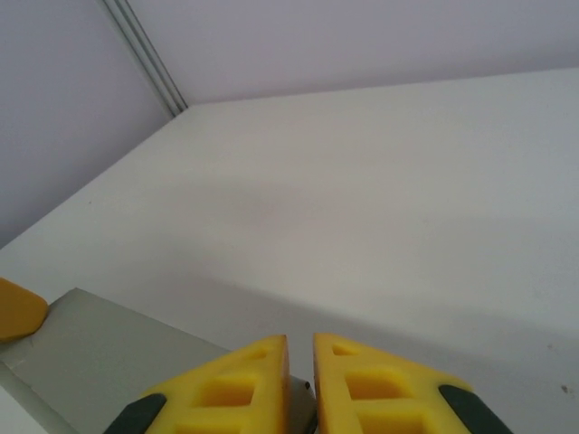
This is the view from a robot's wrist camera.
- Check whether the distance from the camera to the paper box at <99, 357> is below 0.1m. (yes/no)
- No.
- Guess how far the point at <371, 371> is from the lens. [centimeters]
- 7.1cm.
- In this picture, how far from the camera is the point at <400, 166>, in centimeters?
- 31.4cm.
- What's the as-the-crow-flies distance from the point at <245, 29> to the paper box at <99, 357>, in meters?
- 0.537m.
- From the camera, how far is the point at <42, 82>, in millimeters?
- 564mm.
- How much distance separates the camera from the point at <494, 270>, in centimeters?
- 20.5cm.
